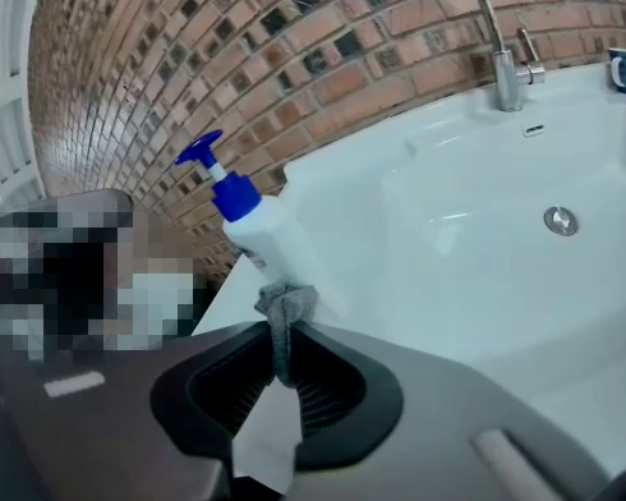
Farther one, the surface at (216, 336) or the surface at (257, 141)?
The surface at (257, 141)
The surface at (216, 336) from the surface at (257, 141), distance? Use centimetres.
47.0 cm
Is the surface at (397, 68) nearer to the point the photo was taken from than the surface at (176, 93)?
Yes
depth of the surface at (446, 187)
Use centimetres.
25.3 cm
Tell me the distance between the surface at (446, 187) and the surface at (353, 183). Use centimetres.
15.4 cm
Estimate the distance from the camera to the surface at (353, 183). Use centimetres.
33.6 cm
